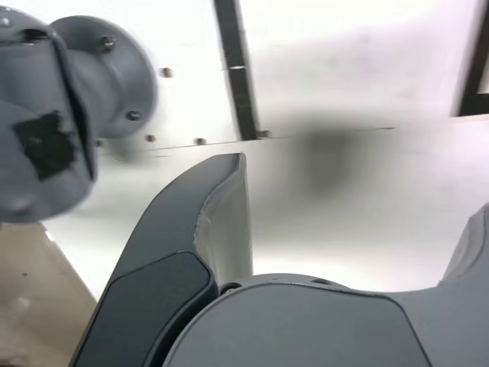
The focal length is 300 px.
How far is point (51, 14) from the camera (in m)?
0.24
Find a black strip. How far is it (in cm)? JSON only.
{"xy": [228, 13], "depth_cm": 22.8}
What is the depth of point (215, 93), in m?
0.27
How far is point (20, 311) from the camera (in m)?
2.15
